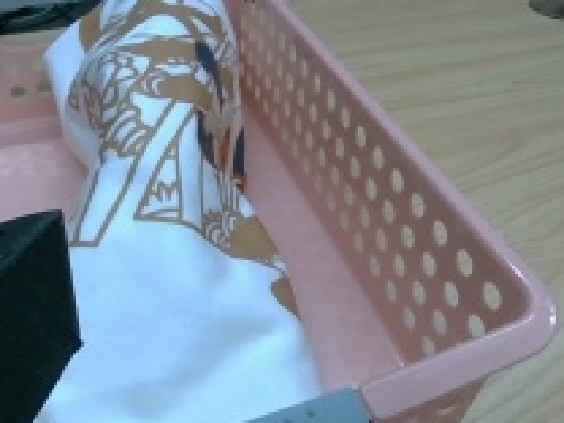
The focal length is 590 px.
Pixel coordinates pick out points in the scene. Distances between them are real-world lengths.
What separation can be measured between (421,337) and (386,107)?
0.205 m

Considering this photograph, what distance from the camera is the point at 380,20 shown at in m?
0.493

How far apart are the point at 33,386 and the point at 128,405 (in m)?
0.106

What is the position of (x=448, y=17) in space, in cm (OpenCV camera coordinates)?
(14.2, -16.4, 50.4)

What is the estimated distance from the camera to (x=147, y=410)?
7.15 inches

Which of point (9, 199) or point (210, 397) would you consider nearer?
point (210, 397)

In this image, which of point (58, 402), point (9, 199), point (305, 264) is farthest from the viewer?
point (9, 199)

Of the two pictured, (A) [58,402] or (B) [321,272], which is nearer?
(A) [58,402]

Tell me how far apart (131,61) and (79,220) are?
74mm

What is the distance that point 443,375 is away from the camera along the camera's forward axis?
0.475 feet

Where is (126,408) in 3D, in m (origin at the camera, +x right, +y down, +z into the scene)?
(-0.049, 0.061, 0.182)

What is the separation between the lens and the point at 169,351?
0.615ft

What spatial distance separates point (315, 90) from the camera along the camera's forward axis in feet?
0.918

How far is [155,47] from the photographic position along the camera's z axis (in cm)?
25.1

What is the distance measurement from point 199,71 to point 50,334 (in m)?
0.184

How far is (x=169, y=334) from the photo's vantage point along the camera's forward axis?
18.9cm

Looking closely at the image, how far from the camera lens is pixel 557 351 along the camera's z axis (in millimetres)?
250

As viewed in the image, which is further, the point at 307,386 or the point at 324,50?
the point at 324,50

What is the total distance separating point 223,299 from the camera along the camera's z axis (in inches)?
7.78

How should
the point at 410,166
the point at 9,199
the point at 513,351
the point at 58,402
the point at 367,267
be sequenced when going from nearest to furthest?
the point at 513,351, the point at 58,402, the point at 410,166, the point at 367,267, the point at 9,199

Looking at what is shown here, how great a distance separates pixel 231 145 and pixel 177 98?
2.48 inches

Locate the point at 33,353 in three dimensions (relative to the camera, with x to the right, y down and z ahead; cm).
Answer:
(-3.5, 2.0, 8.3)

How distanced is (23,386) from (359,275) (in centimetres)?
20.3
